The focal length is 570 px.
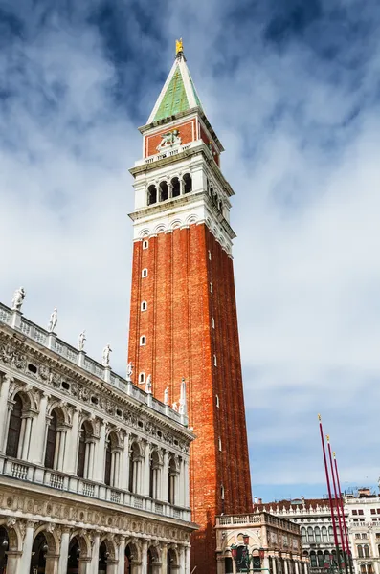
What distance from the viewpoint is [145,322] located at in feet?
178

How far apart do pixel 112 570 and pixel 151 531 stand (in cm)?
472

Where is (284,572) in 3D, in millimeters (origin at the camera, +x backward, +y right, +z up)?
(-43594, 7260, -21889)

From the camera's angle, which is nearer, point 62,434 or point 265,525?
point 62,434

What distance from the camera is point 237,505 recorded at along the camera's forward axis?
155 feet

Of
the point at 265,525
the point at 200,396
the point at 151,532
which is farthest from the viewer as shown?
the point at 200,396

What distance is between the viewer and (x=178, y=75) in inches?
2768

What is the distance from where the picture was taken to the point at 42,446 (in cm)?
2503

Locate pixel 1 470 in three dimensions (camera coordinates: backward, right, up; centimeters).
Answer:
(-2203, -730, -710)

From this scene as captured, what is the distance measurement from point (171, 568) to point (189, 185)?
37609 mm

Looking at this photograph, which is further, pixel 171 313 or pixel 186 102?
pixel 186 102

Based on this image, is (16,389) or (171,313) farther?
(171,313)

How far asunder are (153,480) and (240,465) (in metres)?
16.8

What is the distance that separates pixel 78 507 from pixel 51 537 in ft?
6.70

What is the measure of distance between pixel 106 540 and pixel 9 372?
10.7 meters

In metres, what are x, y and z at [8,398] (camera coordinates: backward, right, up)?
(-23.62, -7.55, -4.63)

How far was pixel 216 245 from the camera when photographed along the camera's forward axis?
5916 centimetres

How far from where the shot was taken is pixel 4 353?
23812 millimetres

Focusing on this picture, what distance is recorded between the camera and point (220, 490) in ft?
145

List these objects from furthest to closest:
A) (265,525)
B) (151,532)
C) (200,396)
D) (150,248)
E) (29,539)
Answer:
(150,248) > (200,396) > (265,525) > (151,532) > (29,539)

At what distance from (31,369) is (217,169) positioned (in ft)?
136

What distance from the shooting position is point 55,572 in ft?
78.6

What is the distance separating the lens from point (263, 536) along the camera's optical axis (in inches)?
1569
